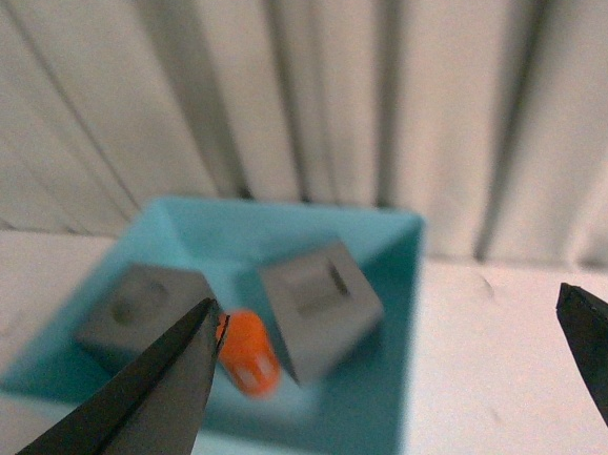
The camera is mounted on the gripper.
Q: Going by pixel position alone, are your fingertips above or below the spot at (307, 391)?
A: above
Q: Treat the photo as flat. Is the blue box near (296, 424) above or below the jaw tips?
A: below
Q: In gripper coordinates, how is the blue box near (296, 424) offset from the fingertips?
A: 4.4 cm left; 27.7 cm down; 14.5 cm forward
